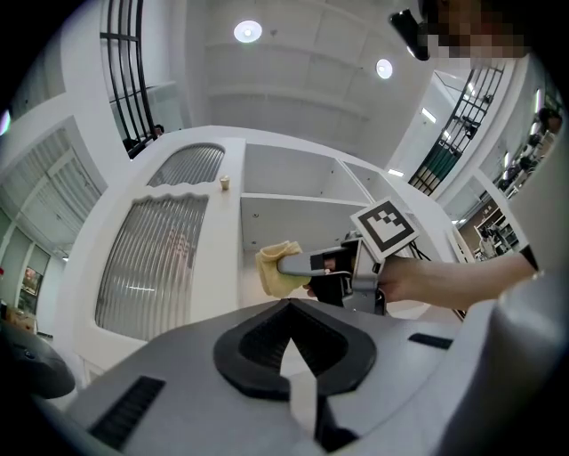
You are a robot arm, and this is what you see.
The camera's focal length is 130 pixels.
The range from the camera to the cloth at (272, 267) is 0.209 m.
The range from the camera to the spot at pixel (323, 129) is 3.364 m.
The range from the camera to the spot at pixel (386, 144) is 3.306 m.
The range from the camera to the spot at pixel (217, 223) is 0.202 m.
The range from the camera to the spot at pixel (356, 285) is 0.130 m.
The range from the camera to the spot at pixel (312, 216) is 0.359 m.
